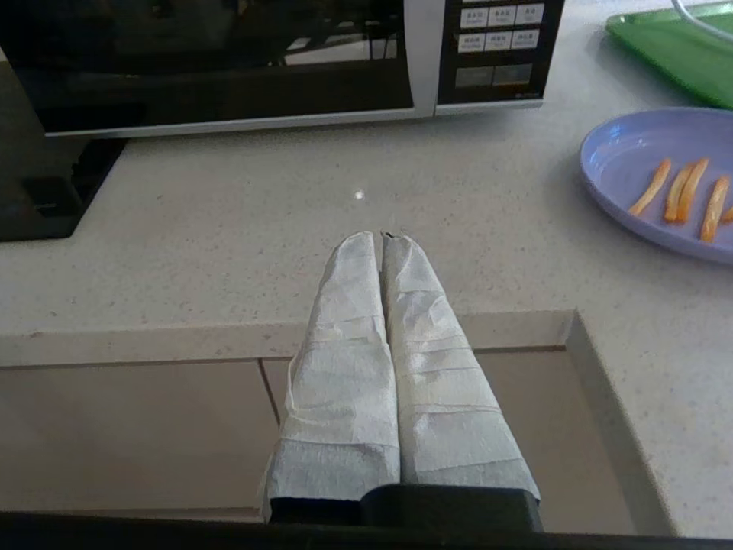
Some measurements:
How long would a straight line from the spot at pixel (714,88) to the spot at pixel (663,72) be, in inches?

approx 2.0 in

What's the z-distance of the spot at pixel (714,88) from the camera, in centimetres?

I'd estimate 53.3 cm.

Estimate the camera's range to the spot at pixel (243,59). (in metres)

Estimated at 0.427 m.

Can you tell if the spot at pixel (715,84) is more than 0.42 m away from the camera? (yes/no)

yes

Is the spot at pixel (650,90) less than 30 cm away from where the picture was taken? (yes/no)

no

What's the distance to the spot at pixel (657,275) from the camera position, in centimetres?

Roughly 35.4 cm.

